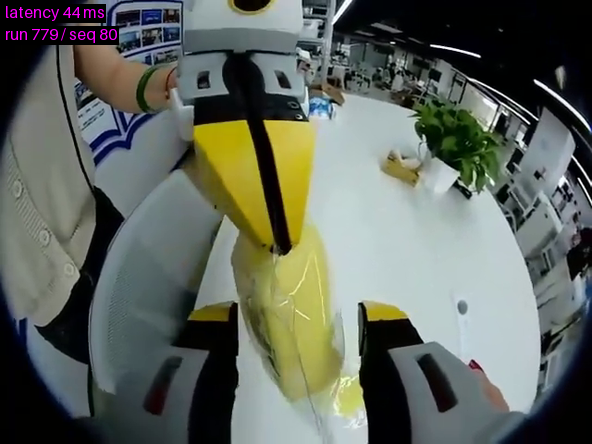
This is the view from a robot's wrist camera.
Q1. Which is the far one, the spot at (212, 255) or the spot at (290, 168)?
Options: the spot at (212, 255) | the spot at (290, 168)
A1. the spot at (212, 255)

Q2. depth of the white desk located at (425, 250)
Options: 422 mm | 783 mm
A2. 422 mm

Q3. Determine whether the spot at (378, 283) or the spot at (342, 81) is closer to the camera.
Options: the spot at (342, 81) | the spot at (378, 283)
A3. the spot at (378, 283)

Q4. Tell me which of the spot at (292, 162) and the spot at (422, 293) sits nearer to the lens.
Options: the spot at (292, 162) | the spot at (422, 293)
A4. the spot at (292, 162)

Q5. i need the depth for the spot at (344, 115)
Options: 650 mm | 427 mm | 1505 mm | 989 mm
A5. 989 mm

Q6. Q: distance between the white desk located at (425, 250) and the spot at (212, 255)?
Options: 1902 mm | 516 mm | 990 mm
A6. 516 mm

